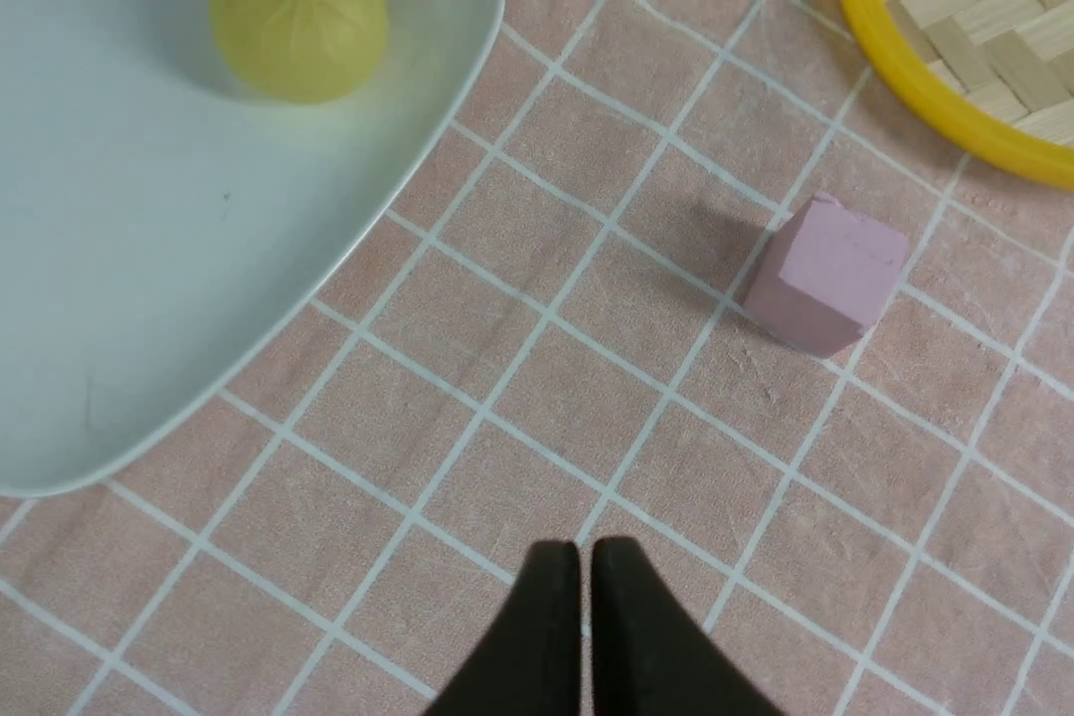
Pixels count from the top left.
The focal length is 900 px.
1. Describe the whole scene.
A pinkish-brown surface marked with pale grid lines holds a small pink block. A pale plate with a rounded yellow-green object on it is at the upper left, and part of a woven item with a yellow rim shows at the upper right. Dark gripper fingers reach in from the bottom edge.
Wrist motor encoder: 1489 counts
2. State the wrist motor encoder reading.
1489 counts
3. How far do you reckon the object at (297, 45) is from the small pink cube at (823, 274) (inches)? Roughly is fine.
From the object at (297, 45) to the small pink cube at (823, 274) it is 7 inches.
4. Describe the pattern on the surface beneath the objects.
A grid of pale lines
